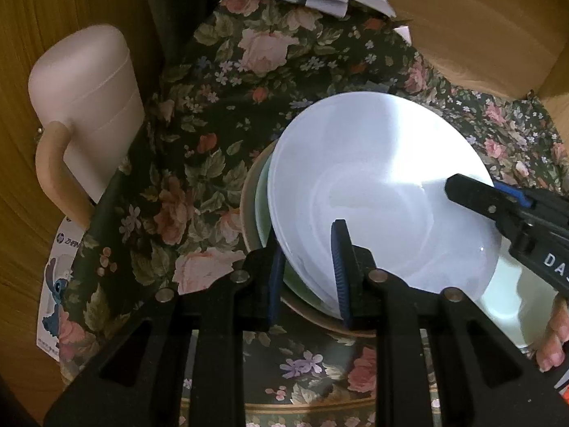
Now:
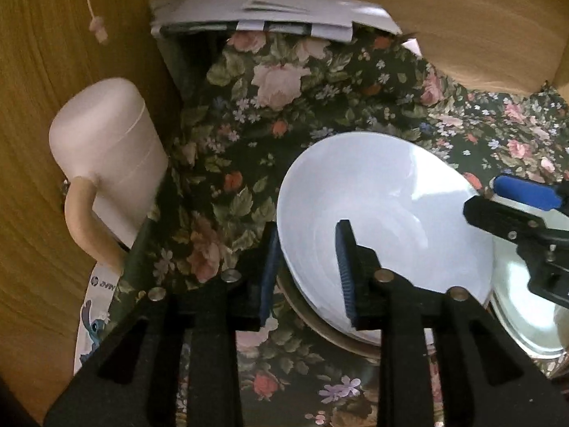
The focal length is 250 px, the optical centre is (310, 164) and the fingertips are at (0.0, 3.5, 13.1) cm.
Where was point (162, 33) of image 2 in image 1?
out of view
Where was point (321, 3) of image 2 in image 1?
out of view
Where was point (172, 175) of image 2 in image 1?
[147, 130]
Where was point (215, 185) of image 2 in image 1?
[189, 145]
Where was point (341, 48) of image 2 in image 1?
[332, 23]
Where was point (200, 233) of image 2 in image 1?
[169, 192]
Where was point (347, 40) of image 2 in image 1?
[340, 16]
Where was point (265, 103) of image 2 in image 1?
[248, 67]
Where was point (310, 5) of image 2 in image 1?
out of view
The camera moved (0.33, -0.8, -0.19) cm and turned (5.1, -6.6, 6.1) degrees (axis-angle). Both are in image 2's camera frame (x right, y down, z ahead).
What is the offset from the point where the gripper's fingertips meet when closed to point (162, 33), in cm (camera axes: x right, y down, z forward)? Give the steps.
Match in image 1: out of view, so can't triangulate
Estimated depth ≈ 20.1 cm
Right of the camera ≈ -15.4 cm
Down from the camera ≈ -13.8 cm
From the fingertips = (right, down, depth) - fingertips = (-15.4, -13.8, 20.1) - (0.0, 3.5, 13.1) = (-15.4, -17.3, 7.0) cm
Between the fingers? no
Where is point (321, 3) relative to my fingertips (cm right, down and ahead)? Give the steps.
Match in image 1: out of view, so can't triangulate
Estimated depth ≈ 23.7 cm
Right of the camera ≈ 1.3 cm
Down from the camera ≈ -18.1 cm
From the fingertips = (right, down, depth) - fingertips = (1.3, -18.1, 23.7) - (0.0, 3.5, 13.1) = (1.3, -21.6, 10.6) cm
Between the fingers? no
